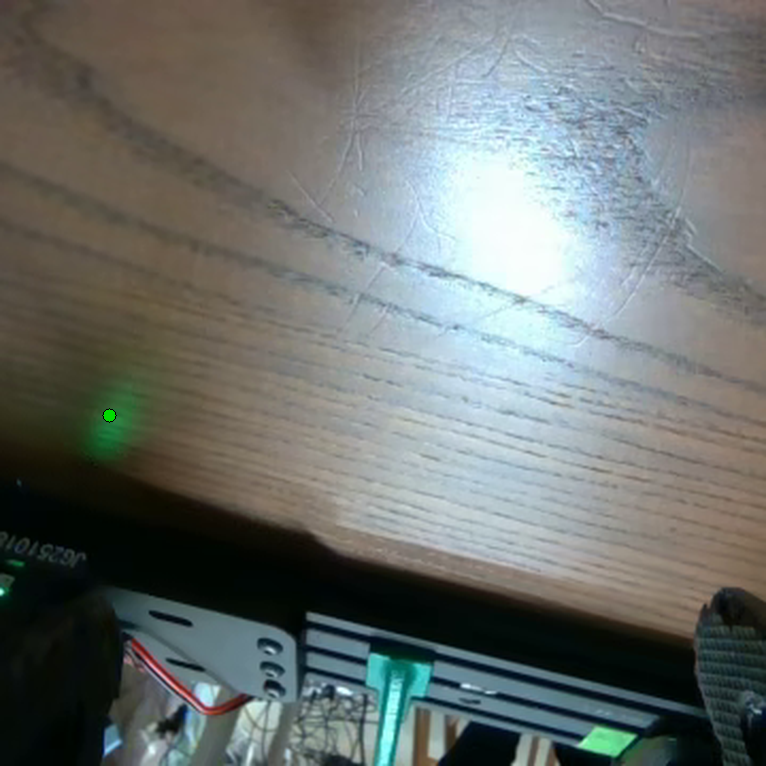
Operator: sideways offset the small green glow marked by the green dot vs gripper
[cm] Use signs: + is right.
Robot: -8.9
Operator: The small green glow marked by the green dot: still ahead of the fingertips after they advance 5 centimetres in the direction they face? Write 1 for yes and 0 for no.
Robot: 1
